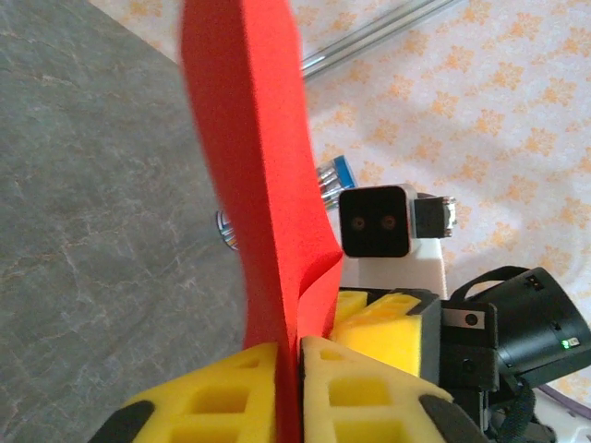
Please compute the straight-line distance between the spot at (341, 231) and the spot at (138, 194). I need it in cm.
26.3 cm
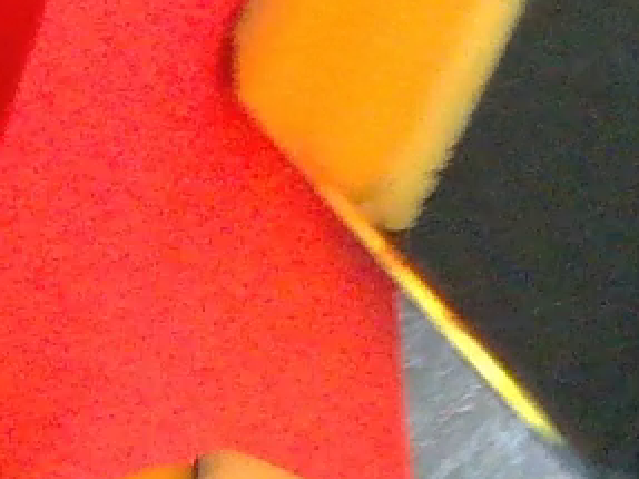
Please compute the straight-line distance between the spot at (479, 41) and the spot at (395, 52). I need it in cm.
0.9 cm
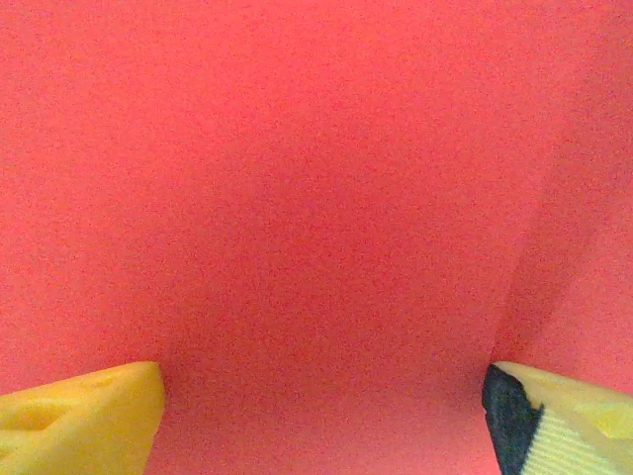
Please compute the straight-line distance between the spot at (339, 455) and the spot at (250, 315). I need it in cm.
4.4 cm
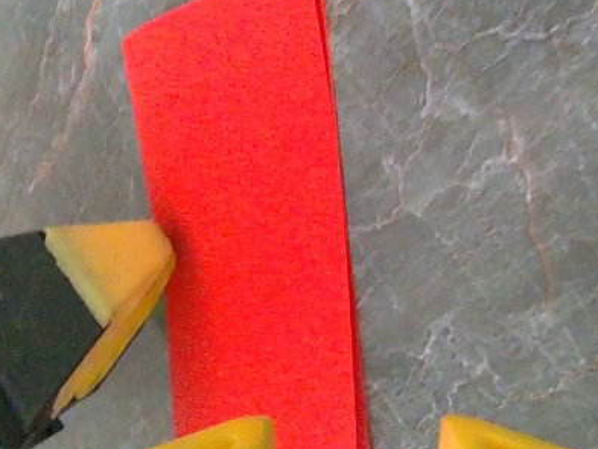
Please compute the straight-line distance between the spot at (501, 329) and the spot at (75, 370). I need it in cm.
12.4 cm
